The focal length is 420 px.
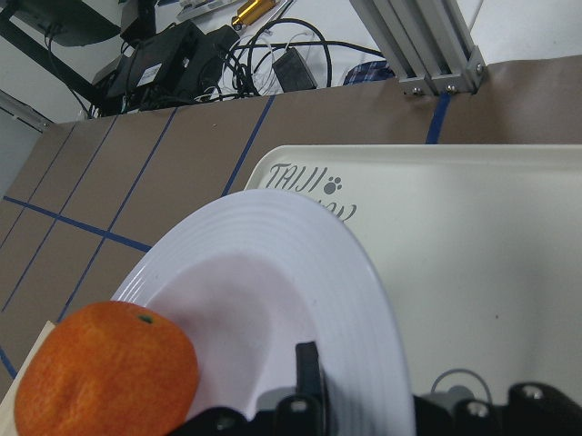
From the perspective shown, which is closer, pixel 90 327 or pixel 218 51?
pixel 90 327

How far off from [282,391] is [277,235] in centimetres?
5.7

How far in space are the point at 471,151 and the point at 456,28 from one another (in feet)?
0.300

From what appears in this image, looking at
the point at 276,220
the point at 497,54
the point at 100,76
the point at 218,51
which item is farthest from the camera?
the point at 100,76

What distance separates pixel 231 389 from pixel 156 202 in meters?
0.458

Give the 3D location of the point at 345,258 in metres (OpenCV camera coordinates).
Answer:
(0.015, 0.014, 0.132)

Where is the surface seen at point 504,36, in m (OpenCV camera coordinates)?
(0.217, -0.187, 0.438)

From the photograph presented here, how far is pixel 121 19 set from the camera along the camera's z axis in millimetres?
1296

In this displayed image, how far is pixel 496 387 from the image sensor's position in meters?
0.239

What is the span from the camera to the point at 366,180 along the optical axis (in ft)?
1.217

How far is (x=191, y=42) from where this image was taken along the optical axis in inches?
35.56

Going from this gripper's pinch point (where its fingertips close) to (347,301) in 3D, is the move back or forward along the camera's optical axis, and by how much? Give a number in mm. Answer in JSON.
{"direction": "back", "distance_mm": 34}

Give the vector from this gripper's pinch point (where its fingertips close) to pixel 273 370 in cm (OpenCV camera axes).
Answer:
(-2.0, 0.3, 1.1)

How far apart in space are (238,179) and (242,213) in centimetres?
32.4

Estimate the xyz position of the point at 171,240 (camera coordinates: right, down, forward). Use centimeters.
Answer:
(-6.3, 1.3, 21.2)

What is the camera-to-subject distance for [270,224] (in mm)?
165

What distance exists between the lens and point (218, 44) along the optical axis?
812 mm

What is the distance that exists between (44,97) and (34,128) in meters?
0.093

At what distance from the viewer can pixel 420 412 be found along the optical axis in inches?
4.34

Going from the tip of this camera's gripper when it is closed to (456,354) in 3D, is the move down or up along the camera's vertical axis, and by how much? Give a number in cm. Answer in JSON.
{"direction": "down", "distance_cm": 2.7}

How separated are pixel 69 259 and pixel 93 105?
55.2 centimetres

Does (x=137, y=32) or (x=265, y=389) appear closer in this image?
(x=265, y=389)

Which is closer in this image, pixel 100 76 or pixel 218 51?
pixel 218 51

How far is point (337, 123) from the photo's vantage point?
1.422ft

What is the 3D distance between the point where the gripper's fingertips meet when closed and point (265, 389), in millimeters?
28

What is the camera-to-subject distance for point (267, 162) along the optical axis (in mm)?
462

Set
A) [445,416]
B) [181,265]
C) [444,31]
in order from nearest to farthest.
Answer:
1. [445,416]
2. [181,265]
3. [444,31]
